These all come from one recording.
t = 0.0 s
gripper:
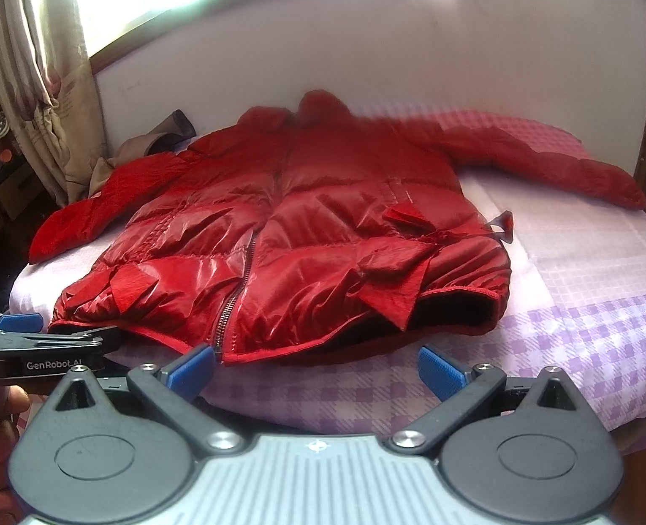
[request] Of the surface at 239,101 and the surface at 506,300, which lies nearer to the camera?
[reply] surface at 506,300
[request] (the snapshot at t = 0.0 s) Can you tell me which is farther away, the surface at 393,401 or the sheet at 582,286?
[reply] sheet at 582,286
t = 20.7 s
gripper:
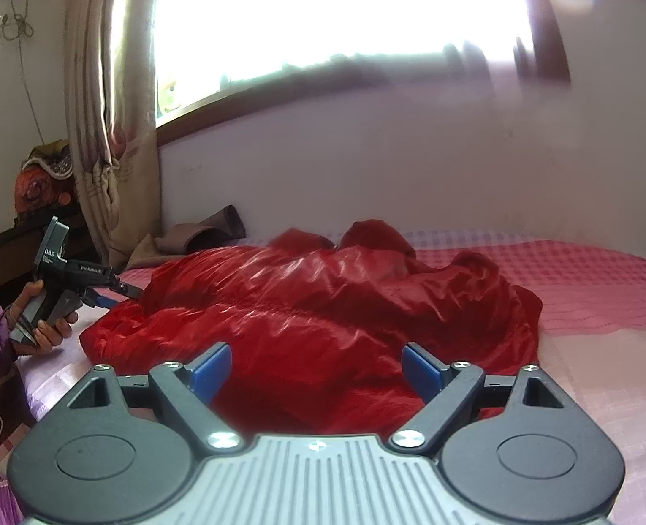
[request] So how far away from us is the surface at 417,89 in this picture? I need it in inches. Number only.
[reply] 19.7
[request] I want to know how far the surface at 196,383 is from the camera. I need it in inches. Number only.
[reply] 3.6
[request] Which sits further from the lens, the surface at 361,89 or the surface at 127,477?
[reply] surface at 361,89
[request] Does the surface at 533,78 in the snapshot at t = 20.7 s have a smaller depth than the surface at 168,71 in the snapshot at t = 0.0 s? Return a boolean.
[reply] true
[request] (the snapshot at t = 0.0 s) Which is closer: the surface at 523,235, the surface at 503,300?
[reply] surface at 503,300
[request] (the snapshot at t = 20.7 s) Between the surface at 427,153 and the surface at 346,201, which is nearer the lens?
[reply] surface at 427,153
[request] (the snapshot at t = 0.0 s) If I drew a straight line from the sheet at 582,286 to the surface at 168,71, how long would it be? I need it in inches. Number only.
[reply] 36.7
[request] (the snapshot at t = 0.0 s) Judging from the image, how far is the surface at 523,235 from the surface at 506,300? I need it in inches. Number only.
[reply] 6.7
